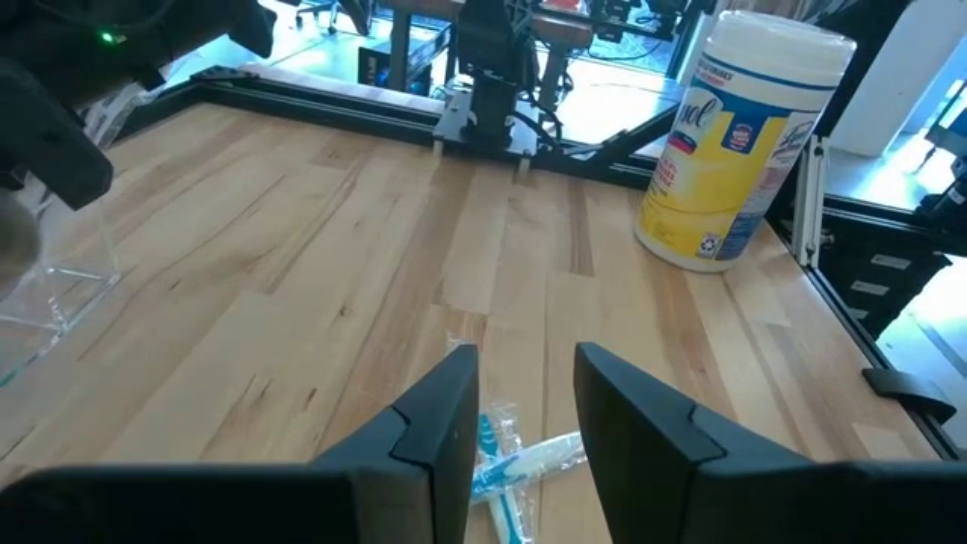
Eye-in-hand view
The forward offset of the yellow wipes tub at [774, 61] from the gripper's fingertips along the gripper's axis is 295 millimeters.
To center on the yellow wipes tub, the arm must translate right.
In the gripper frame, the vertical correction needed to align with the yellow wipes tub is 83 millimeters up.
